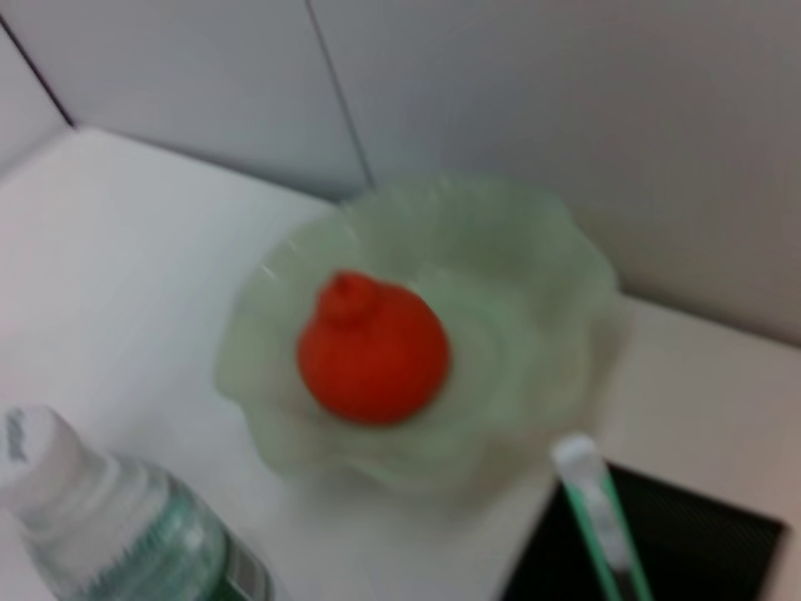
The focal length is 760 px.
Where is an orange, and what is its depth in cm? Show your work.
Pixel: (373, 348)
Edges: (308, 322), (441, 385)
Size in pixels = √((441 − 308)² + (385 − 322)²) = 147 px
Physical size ≈ 7.9 cm
Depth = focal length × physical size / size in pixels = 760 × 7.9 / 147 = 40.8 cm
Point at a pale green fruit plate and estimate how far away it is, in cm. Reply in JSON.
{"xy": [526, 289], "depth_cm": 44.8}
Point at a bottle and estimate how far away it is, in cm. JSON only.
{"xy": [89, 525], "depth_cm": 25.8}
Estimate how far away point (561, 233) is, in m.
0.43
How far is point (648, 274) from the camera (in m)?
0.44
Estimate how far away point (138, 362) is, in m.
0.51
